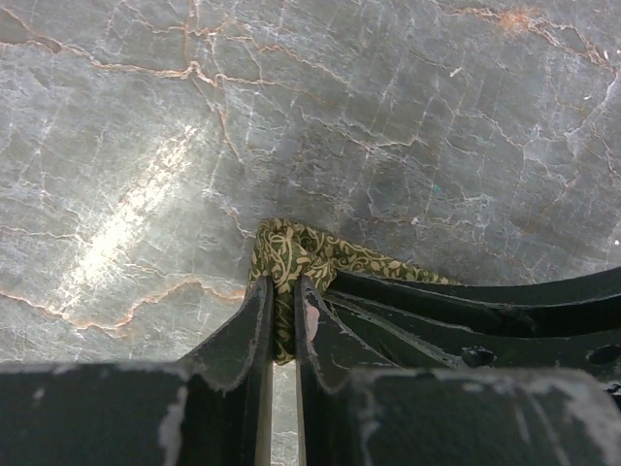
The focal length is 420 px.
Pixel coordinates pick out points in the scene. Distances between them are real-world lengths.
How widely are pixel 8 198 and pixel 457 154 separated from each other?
0.676ft

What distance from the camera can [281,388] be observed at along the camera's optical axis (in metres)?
0.10

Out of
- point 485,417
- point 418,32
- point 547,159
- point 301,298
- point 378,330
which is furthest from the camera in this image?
point 547,159

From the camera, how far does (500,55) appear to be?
20.3 centimetres

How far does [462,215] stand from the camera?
21.2 cm

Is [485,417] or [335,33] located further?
[335,33]

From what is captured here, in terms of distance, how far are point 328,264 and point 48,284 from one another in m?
0.13

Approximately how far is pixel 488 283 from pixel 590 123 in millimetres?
95

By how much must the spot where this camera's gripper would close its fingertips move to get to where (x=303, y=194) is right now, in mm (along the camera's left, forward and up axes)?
(-6, 47, 37)

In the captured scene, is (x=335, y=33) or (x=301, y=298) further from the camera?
(x=335, y=33)

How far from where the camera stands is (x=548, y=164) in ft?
0.71

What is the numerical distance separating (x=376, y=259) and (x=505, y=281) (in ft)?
0.25

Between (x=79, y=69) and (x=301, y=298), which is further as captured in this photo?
(x=79, y=69)

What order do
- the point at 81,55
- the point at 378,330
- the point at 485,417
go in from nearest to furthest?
the point at 485,417, the point at 378,330, the point at 81,55

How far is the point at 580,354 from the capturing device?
11.2 centimetres

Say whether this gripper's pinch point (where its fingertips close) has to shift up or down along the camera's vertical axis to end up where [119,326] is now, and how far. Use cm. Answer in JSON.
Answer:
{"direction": "down", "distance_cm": 2.5}

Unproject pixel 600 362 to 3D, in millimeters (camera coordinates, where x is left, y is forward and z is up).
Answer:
(-71, 105, -32)

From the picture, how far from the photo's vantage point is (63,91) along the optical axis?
0.562 ft

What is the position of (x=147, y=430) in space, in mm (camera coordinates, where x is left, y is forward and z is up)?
(12, 30, -15)

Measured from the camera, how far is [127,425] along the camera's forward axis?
3.0 cm

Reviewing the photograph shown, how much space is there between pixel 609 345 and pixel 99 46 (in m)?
0.21

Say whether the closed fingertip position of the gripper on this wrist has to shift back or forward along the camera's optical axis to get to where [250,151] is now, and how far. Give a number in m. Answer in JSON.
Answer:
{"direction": "forward", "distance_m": 0.040}

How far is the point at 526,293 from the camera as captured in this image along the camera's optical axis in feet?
0.50

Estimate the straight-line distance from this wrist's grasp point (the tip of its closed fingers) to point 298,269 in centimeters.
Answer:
0.9

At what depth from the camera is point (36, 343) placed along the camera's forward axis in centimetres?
18.5

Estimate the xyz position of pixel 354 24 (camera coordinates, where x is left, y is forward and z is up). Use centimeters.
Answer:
(-2.0, 18.8, 9.3)

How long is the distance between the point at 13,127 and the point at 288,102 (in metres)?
0.12
